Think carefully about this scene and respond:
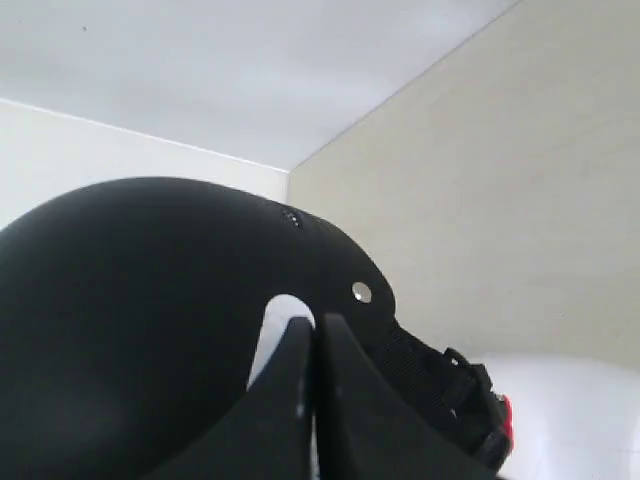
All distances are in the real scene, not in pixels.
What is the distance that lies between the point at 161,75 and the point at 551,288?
0.615 meters

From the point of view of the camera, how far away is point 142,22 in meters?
0.631

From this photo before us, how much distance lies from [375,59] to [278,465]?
650 millimetres

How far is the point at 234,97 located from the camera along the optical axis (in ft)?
2.599

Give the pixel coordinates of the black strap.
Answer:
[440, 376]

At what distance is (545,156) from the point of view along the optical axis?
0.434 meters

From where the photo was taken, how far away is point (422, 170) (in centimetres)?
61.0

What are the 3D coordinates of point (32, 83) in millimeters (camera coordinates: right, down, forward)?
(-468, -225, 815)

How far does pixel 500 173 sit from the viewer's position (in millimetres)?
481

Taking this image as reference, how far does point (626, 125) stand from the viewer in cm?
36.8

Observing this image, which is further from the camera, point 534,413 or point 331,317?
point 534,413

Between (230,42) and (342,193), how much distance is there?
11.72 inches

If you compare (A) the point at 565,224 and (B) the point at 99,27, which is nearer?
(A) the point at 565,224

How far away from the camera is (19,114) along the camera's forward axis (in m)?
0.883

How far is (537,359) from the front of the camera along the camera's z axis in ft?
1.044

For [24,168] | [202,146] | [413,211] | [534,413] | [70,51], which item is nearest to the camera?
[534,413]

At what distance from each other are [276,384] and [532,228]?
15.59 inches

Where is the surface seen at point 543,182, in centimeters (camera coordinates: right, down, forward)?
(19.5, -3.3, 43.0)
